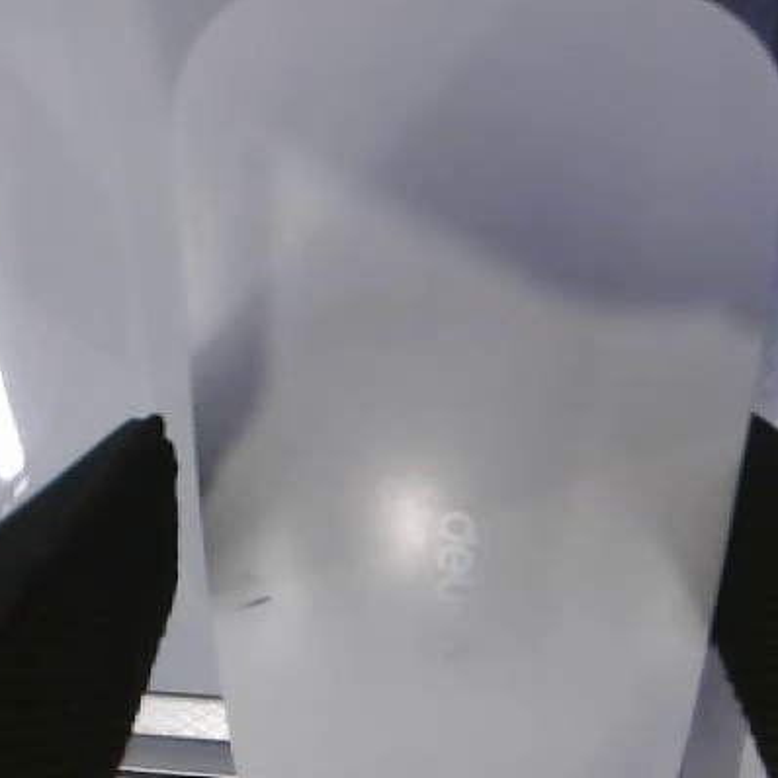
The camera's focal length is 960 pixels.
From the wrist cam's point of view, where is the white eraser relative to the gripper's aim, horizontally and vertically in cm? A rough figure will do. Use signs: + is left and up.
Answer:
0, 2
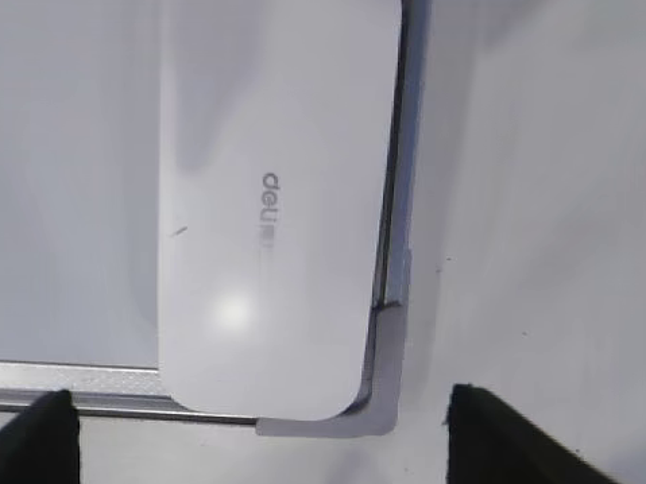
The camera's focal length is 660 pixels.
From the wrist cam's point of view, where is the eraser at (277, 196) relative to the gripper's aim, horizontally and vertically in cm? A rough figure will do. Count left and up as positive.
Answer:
-1, 2
